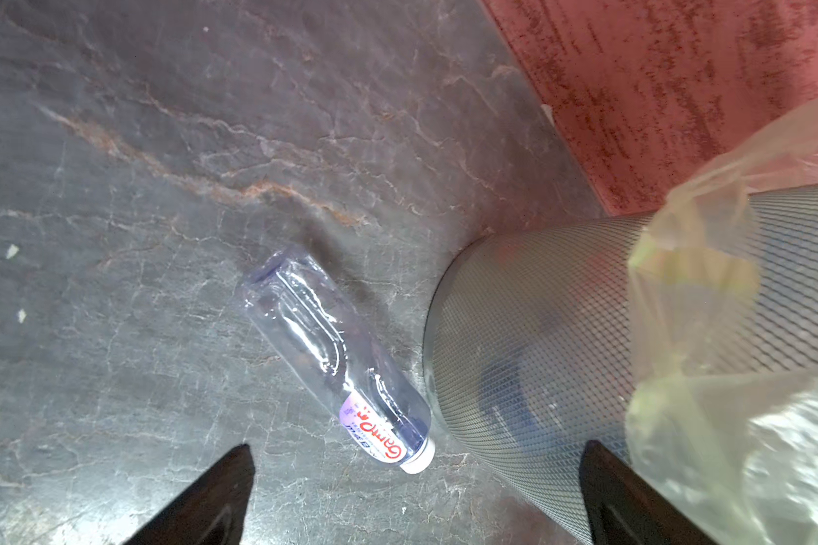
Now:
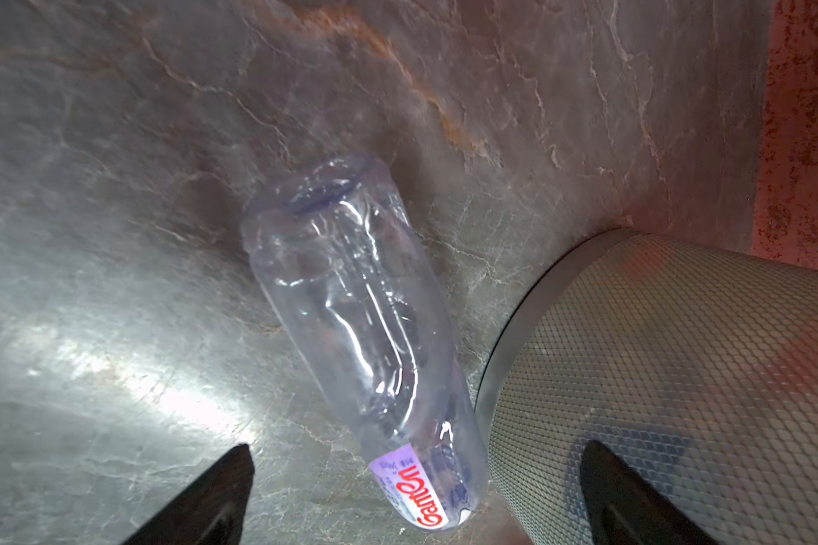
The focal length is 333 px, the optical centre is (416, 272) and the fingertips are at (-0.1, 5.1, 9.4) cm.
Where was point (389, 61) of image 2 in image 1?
[293, 195]
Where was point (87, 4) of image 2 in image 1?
[147, 221]
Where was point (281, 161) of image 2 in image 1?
[248, 262]
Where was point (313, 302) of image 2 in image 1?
[277, 321]
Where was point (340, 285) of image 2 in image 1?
[285, 304]
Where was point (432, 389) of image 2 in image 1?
[357, 351]
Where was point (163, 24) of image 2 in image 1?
[179, 218]
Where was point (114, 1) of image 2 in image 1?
[157, 216]
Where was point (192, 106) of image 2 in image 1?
[198, 249]
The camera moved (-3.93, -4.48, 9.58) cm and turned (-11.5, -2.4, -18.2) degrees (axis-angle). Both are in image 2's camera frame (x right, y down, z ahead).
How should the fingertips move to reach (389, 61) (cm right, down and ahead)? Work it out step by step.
Match in image 1: (293, 195)
Lens distortion: small
Without the rotation = (293, 195) rotated by (11.5, 2.4, 18.2) degrees = (342, 87)
Shift in x = 342 − 389 = -47 px
Pixels from centre = 342 − 416 = -74 px
Depth = (focal length × move right − pixels from centre × move ahead) ÷ shift = (333 × (-3.93) − (-74) × 9.58) ÷ (-47) = (-1308.69 − (-708.92)) ÷ (-47) = -599.77 ÷ (-47) = 12.8 cm
Right of the camera ≈ -1.0 cm
Down from the camera ≈ -7.6 cm
From the fingertips = (right, down, depth) − fingertips = (-1.0, -7.6, 12.8) − (-0.1, 5.1, 9.4) = (-0.9, -12.7, 3.4) cm
If I closed now, would that point be between the fingertips? no
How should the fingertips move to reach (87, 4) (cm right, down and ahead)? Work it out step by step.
Match in image 1: (147, 221)
Lens distortion: small
Without the rotation = (147, 221) rotated by (11.5, 2.4, 18.2) degrees = (190, 68)
Shift in x = 190 − 87 = 103 px
Pixels from centre = 190 − 416 = -226 px
Depth = (focal length × move right − pixels from centre × move ahead) ÷ shift = (333 × (-3.93) − (-226) × 9.58) ÷ 103 = (-1308.69 − (-2165.08)) ÷ 103 = 856.39 ÷ 103 = 8.3 cm
Right of the camera ≈ -8.3 cm
Down from the camera ≈ -6.3 cm
From the fingertips = (right, down, depth) − fingertips = (-8.3, -6.3, 8.3) − (-0.1, 5.1, 9.4) = (-8.2, -11.4, -1.1) cm
If I closed now, would that point be between the fingertips? no
